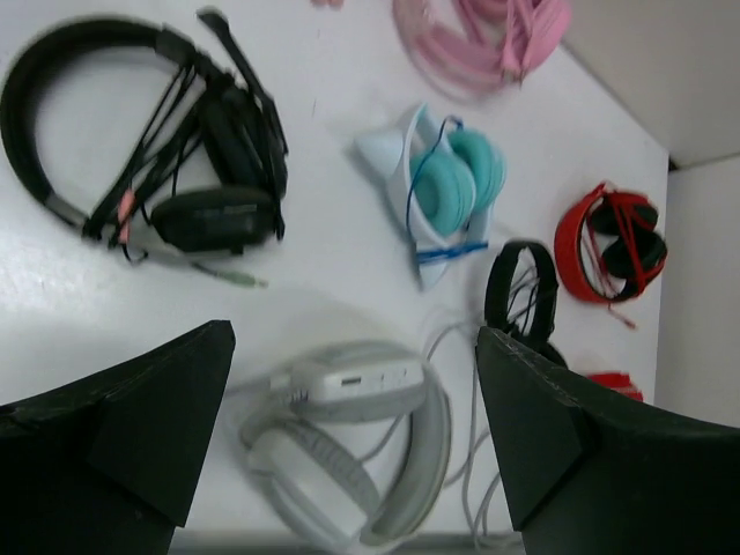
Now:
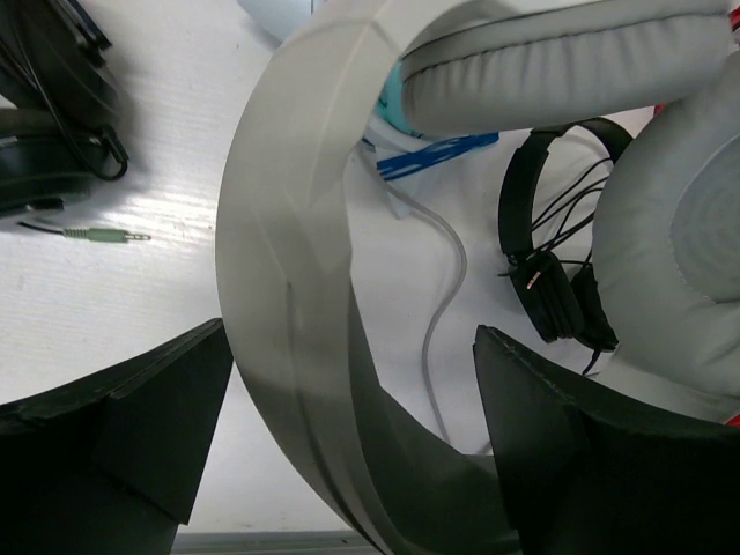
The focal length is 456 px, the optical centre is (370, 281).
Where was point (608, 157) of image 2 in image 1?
[533, 267]
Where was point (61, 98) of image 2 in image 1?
[274, 186]
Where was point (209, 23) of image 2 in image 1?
[322, 148]
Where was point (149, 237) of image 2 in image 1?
[267, 285]
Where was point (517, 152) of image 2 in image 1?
[498, 257]
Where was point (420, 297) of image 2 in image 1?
[428, 348]
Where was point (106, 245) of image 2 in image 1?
[240, 287]
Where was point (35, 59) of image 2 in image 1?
[267, 161]
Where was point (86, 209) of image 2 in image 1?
[229, 258]
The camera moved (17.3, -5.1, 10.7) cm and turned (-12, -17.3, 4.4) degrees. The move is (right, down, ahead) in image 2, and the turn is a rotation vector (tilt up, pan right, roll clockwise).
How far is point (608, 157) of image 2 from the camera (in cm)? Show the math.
Match in image 1: (533, 267)
Lens distortion: small
Corrected for the turn = (533, 267) rotated by (12, 17.3, -4.4) degrees = (717, 135)
Parallax in x = 717 - 608 = 109 px
Pixels from centre = 717 - 370 = 347 px
Depth = (focal length · move right - pixels from centre · move ahead) / parallax = (456 · 17.3 - 347 · 10.7) / 109 = (7888.8 - 3712.9) / 109 = 4175.9 / 109 = 38.3 cm
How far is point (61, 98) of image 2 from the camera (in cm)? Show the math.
Match in image 1: (274, 186)
Lens distortion: small
Corrected for the turn = (274, 186) rotated by (12, 17.3, -4.4) degrees = (401, 86)
Parallax in x = 401 - 61 = 340 px
Pixels from centre = 401 - 370 = 31 px
Depth = (focal length · move right - pixels from centre · move ahead) / parallax = (456 · 17.3 - 31 · 10.7) / 340 = (7888.8 - 331.7) / 340 = 7557.1 / 340 = 22.2 cm
